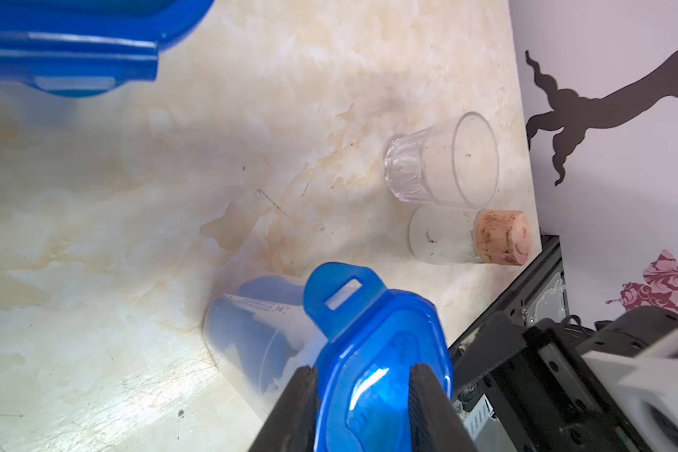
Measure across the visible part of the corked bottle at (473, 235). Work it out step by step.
Physical size ≈ 12.3 cm
Edges: (409, 234), (534, 236)
Apparent size = √((534 − 409)² + (236 − 234)²) = 125 px
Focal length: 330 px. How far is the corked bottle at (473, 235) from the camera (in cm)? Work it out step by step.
Distance from the camera = focal length × physical size / apparent size = 330 × 12.3 / 125 = 32.5 cm
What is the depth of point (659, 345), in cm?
13.7
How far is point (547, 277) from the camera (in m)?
0.640
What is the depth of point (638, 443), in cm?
16.2
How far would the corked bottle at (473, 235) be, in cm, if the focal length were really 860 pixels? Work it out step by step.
Distance from the camera = focal length × physical size / apparent size = 860 × 12.3 / 125 = 84.6 cm
